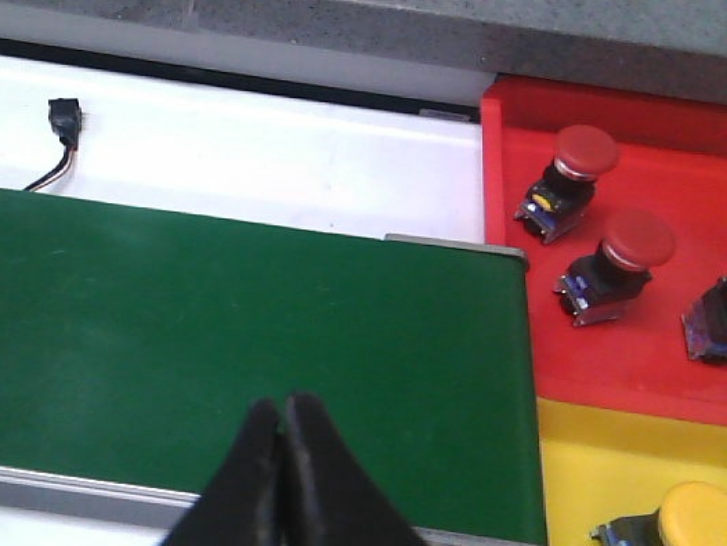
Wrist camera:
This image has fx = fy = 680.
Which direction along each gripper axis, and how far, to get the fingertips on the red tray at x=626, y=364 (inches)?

Move 7.9 inches right, 5.0 inches down and 10.5 inches forward.

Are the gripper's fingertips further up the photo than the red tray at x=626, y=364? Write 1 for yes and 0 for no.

0.

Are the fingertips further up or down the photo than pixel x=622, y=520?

The fingertips are further up in the photo.

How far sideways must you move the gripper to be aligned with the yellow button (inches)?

Close to 6.7 inches right.

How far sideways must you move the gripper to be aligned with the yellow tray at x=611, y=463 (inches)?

Close to 6.9 inches right.

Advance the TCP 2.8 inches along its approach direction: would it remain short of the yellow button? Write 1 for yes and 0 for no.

1

